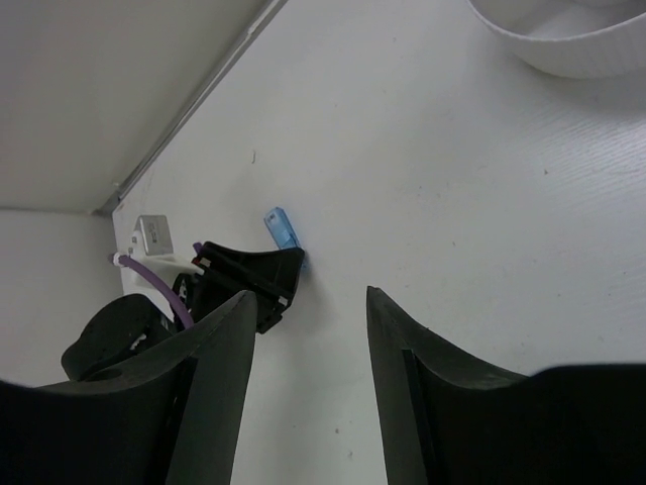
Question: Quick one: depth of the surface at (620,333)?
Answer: 0.257 m

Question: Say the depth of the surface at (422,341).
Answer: 0.093 m

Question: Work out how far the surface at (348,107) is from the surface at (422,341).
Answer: 0.360 m

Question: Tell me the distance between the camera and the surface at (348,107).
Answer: 0.412 m

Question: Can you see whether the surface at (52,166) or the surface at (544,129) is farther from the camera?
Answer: The surface at (52,166)

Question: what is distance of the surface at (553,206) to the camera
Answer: 0.283 m

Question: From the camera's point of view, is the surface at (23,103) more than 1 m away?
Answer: Nope

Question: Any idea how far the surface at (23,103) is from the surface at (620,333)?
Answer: 0.745 m

